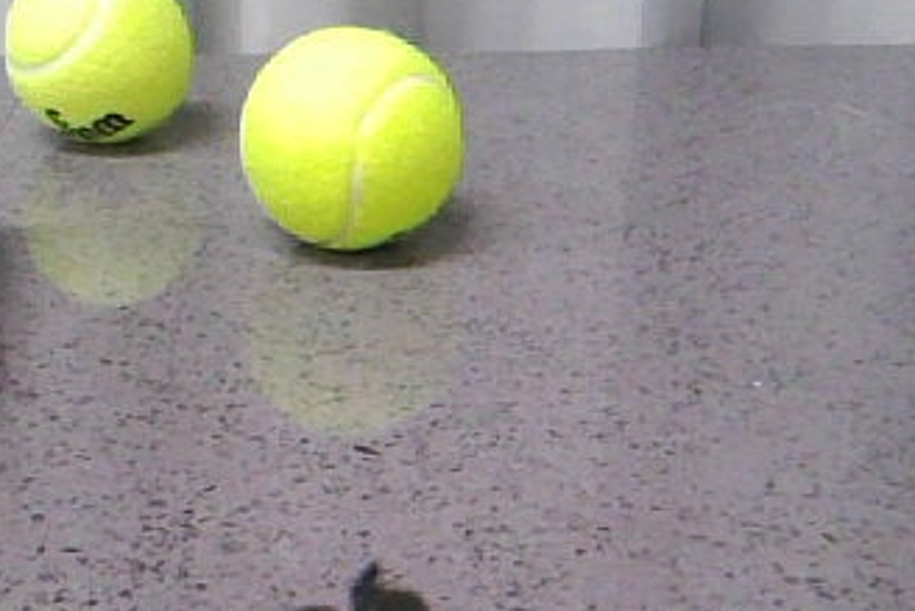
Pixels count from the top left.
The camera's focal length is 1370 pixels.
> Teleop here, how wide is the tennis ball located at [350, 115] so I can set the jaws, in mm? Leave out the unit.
67
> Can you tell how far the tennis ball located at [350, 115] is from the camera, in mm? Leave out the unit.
396
